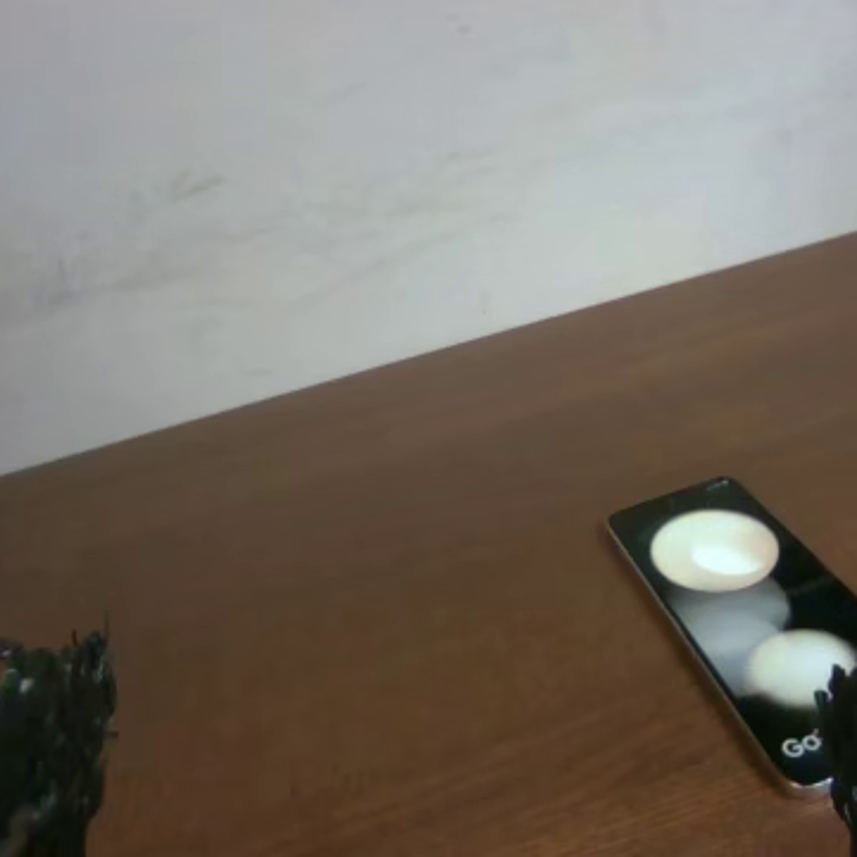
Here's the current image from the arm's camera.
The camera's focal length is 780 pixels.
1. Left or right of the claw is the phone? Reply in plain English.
Confirmed: right.
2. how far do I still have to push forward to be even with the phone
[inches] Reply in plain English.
Estimated 6.9in.
